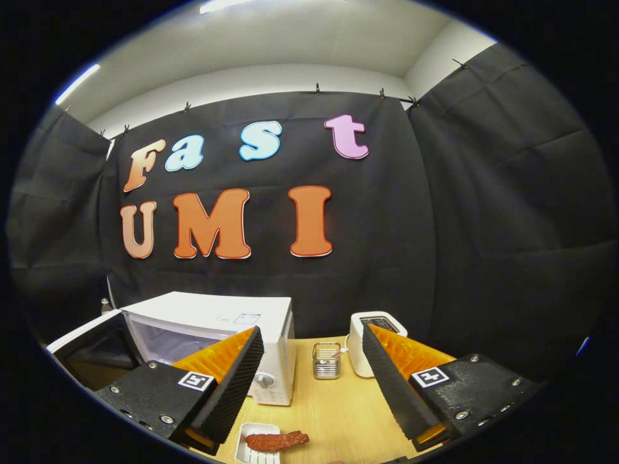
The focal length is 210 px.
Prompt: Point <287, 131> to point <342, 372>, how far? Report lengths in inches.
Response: Just about 39.3 inches.

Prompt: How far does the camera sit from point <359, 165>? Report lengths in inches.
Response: Depth: 31.0 inches.

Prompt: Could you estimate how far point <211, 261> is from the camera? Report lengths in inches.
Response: Around 28.2 inches.

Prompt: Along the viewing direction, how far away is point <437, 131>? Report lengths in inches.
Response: I'd say 28.9 inches.

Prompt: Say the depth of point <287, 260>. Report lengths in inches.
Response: I'd estimate 28.7 inches.

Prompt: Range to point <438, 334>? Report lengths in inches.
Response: That's 25.6 inches.

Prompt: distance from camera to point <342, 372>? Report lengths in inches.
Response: Maybe 16.2 inches.

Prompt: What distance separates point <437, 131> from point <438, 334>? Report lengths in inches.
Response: Best guess: 41.1 inches.

